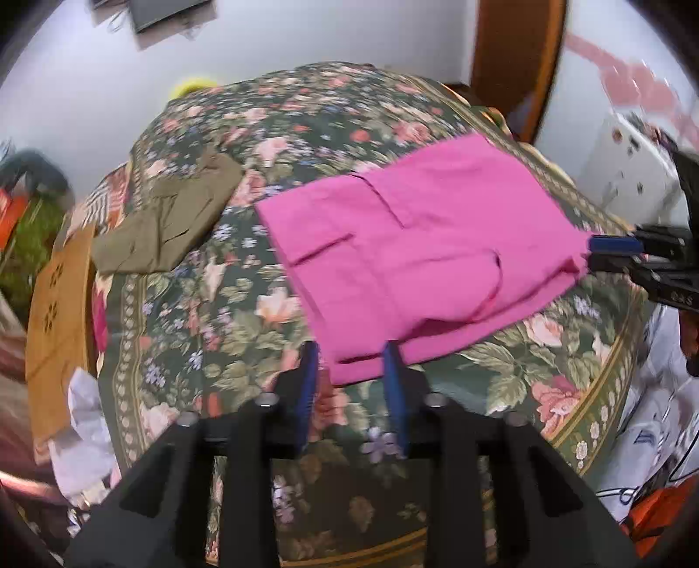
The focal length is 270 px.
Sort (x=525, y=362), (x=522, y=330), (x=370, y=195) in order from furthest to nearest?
(x=370, y=195), (x=522, y=330), (x=525, y=362)

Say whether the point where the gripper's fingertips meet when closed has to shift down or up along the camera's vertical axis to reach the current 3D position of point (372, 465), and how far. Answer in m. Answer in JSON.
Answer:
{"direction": "down", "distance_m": 0.056}

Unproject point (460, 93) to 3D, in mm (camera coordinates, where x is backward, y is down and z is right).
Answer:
(-1776, -1632, 953)

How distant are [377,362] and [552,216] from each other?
0.898ft

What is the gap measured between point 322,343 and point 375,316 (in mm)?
36

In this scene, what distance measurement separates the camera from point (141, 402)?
203 millimetres

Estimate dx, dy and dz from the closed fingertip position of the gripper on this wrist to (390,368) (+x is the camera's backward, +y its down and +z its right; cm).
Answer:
(2.9, 0.0, 1.6)

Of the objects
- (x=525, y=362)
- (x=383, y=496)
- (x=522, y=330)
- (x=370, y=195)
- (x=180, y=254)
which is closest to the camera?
(x=383, y=496)

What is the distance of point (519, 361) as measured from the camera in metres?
0.134

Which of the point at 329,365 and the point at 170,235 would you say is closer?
the point at 329,365

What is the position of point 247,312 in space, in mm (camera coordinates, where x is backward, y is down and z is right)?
(-196, 24, -80)

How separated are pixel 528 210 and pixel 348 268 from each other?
0.225 m

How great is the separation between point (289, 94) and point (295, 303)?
0.578 meters

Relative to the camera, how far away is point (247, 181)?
313mm

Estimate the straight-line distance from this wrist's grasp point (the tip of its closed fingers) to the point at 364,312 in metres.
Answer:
0.035

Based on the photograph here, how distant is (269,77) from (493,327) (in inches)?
32.50

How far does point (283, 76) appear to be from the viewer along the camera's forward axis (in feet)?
1.897

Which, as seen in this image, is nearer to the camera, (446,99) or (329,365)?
(329,365)

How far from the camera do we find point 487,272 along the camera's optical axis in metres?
0.162

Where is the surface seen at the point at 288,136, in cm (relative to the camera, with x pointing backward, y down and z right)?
(-34.1, -21.0, -9.1)

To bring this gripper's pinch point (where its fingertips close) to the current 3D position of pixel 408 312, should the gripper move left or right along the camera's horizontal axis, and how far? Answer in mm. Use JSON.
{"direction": "right", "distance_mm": 32}

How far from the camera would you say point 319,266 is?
0.188 meters

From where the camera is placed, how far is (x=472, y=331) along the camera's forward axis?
0.151 meters

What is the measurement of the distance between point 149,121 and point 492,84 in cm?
244.3

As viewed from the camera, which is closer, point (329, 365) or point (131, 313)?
point (329, 365)

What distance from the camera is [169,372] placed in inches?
9.53

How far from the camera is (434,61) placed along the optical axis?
1.535m
